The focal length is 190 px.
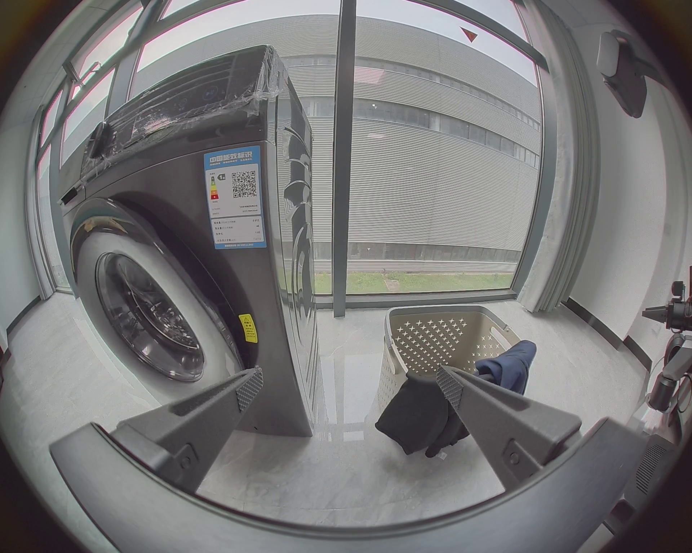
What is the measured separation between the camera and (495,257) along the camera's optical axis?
3.806 ft

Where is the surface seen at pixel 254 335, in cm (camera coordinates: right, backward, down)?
(-13.5, -25.7, 8.8)

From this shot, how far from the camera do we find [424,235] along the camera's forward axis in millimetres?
1045

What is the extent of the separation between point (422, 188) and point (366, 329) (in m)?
0.821

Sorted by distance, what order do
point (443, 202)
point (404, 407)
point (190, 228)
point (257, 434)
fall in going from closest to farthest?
point (190, 228)
point (404, 407)
point (257, 434)
point (443, 202)

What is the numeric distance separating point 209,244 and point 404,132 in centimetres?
102.3

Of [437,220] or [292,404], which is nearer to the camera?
[292,404]

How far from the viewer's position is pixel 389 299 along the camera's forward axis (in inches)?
44.86

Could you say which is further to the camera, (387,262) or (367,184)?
(387,262)

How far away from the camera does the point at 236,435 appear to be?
437 millimetres

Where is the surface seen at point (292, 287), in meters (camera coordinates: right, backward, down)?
(-0.085, -0.291, 0.018)

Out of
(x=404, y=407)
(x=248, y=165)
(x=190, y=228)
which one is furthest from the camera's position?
(x=404, y=407)

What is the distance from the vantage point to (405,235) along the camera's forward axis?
103.6 cm

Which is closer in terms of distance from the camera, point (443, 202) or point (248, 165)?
point (248, 165)

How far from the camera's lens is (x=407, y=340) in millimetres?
585

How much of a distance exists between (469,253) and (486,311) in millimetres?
758

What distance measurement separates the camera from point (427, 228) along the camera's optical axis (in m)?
1.027

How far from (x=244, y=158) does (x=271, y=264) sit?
0.120 metres

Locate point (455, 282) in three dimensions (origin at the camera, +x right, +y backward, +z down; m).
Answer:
(0.774, -1.215, 0.040)

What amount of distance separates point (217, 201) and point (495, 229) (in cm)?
149.0

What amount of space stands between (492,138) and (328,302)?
4.756ft

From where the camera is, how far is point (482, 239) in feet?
3.564

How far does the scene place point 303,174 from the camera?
0.350m
